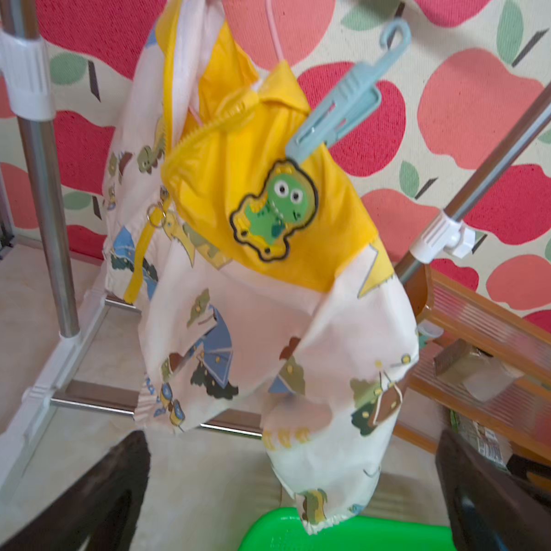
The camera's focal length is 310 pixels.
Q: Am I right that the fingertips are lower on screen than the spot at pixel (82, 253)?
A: Yes.
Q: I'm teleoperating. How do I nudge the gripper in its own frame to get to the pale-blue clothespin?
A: Roughly 2.9 cm right, 8.9 cm up and 10.7 cm forward.
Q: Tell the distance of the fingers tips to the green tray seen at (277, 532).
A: Roughly 36.3 cm.
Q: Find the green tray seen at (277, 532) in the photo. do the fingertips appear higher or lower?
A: In the photo, the fingertips appear higher than the green tray seen at (277, 532).
